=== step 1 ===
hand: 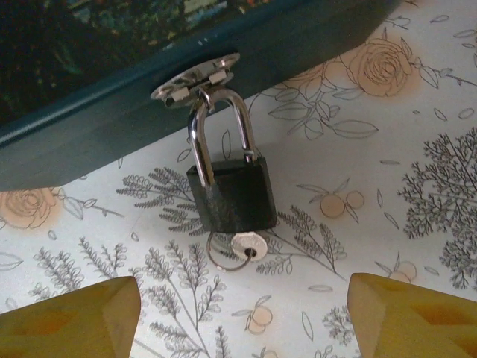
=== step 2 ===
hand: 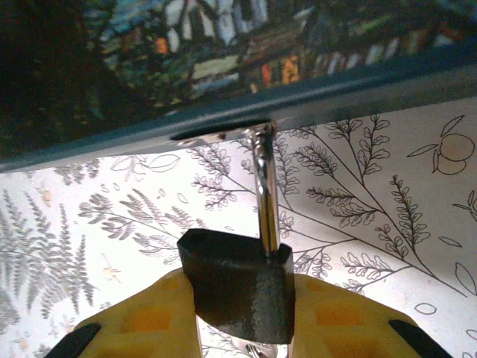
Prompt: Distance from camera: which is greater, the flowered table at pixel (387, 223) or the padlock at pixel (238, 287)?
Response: The flowered table.

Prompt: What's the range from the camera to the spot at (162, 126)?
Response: 0.057 m.

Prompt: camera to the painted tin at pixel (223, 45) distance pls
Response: 0.049 m.

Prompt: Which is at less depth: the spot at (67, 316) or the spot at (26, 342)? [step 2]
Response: The spot at (67, 316).

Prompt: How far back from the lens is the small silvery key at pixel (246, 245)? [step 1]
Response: 0.132 m.

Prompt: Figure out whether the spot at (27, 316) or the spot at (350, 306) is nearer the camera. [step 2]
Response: The spot at (350, 306).

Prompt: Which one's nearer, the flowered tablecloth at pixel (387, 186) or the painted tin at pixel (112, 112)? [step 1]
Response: The painted tin.

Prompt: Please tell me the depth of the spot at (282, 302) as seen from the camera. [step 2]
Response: 0.073 m.

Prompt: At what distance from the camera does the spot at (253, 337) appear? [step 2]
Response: 0.080 m.

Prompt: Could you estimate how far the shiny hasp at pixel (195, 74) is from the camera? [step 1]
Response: 0.066 m.

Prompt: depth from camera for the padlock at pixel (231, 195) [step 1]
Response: 0.110 m.

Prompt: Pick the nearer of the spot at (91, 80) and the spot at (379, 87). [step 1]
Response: The spot at (91, 80).

